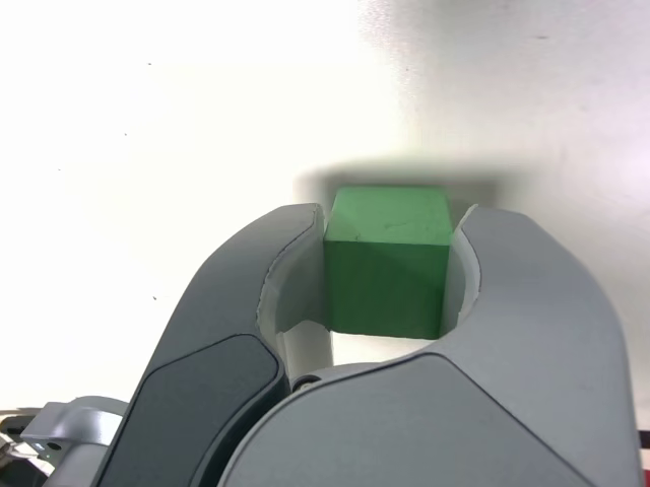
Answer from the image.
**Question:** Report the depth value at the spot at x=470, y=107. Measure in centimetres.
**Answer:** The distance between the lens and the spot at x=470, y=107 is 13.3 cm.

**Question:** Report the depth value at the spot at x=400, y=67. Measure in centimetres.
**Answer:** The distance between the lens and the spot at x=400, y=67 is 13.0 cm.

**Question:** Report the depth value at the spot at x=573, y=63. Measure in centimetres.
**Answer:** The distance between the lens and the spot at x=573, y=63 is 12.0 cm.

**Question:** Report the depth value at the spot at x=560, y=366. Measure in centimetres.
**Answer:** The distance between the lens and the spot at x=560, y=366 is 6.1 cm.

